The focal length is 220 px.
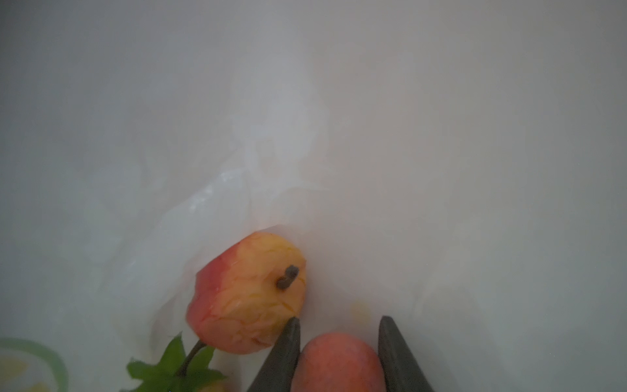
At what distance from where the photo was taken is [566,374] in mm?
70

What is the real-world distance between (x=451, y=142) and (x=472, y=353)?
0.280 ft

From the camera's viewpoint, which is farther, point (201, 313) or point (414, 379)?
point (201, 313)

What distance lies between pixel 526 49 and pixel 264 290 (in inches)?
6.46

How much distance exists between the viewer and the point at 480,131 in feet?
0.347

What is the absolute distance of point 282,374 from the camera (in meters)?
0.064

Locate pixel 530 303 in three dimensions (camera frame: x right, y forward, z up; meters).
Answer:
(0.075, 0.080, -0.036)

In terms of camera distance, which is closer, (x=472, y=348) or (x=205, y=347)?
(x=472, y=348)

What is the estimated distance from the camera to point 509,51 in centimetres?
11.1

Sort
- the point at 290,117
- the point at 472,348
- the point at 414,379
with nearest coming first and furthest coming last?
the point at 414,379, the point at 472,348, the point at 290,117

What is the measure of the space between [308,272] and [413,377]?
0.068m

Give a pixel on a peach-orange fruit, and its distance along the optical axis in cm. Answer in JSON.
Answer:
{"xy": [248, 295], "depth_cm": 9.2}

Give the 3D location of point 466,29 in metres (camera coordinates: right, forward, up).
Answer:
(0.082, 0.126, 0.090)

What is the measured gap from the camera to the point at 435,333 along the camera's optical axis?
89 millimetres

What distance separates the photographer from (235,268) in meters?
0.099

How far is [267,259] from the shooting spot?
0.103 meters

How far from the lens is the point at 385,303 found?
10.0cm

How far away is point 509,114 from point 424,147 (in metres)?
0.038
